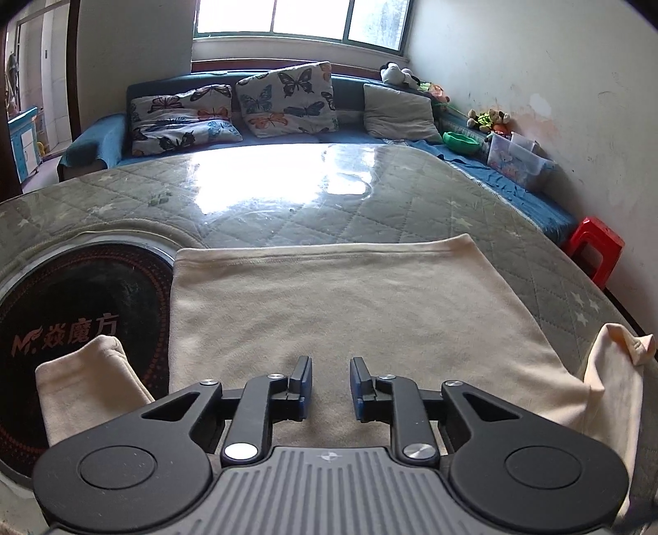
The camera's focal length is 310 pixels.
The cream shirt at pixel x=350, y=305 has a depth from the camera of 21.6 cm.
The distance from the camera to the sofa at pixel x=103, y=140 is 89.1 cm.
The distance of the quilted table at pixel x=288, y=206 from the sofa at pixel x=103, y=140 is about 118.4 cm.
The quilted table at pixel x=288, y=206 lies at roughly 32.5 cm from the camera.
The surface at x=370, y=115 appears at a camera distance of 187.6 cm.
